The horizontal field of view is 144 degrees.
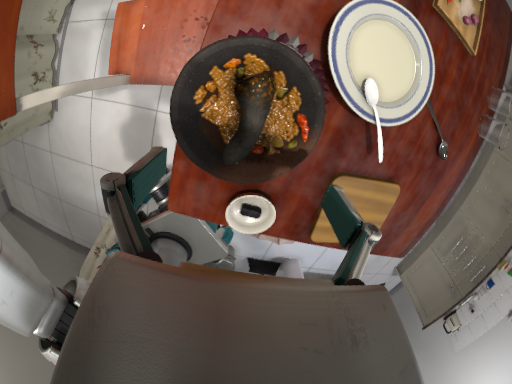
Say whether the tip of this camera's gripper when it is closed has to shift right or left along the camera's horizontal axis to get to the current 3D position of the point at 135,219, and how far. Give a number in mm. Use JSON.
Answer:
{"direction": "left", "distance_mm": 49}

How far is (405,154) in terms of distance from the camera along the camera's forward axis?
371 millimetres

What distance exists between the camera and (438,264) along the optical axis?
4.630 ft

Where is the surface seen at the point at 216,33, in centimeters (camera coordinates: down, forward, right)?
(-24.8, 24.6, -6.2)

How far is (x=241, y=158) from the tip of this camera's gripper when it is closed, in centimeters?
12.6

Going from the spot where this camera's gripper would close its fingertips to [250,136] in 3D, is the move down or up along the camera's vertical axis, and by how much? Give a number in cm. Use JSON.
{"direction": "up", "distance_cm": 6.2}

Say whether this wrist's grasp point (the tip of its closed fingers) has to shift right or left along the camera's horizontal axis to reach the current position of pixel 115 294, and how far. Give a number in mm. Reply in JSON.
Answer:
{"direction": "left", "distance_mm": 28}

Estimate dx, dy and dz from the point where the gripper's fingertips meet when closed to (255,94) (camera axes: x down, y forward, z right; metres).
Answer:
(-0.102, 0.049, 0.005)

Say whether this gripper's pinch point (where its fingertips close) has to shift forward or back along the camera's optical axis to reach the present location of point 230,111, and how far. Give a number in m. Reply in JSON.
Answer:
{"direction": "forward", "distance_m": 0.105}

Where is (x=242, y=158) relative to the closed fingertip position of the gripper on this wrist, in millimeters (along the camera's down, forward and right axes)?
(-36, 122, -14)

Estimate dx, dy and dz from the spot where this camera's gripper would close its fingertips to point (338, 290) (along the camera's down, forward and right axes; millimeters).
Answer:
(43, -117, 32)

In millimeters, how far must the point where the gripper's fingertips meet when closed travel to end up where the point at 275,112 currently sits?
153

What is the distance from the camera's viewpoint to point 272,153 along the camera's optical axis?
1.012 feet

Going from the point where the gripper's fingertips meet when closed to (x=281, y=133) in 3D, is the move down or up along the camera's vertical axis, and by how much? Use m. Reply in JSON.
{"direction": "up", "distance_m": 0.076}

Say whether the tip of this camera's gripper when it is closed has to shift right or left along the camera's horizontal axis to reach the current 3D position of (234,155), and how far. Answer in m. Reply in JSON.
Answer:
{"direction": "left", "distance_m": 0.024}

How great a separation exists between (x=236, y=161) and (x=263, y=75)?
129 mm

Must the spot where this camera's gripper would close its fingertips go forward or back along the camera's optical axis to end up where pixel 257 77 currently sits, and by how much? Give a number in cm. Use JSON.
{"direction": "forward", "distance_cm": 4.4}

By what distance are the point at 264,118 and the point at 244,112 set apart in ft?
0.090

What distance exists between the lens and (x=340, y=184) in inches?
15.17
